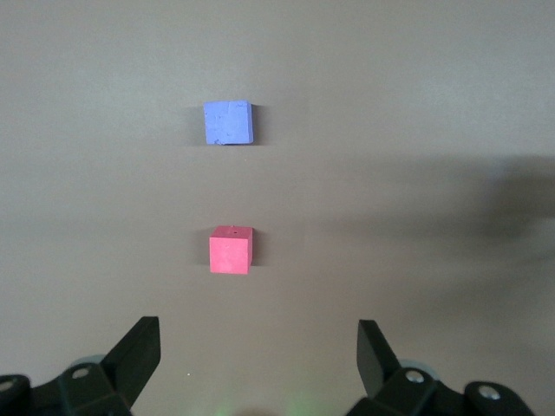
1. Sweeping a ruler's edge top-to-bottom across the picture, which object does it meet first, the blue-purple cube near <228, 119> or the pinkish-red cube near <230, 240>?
The blue-purple cube
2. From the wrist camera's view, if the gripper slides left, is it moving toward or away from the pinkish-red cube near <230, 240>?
Toward
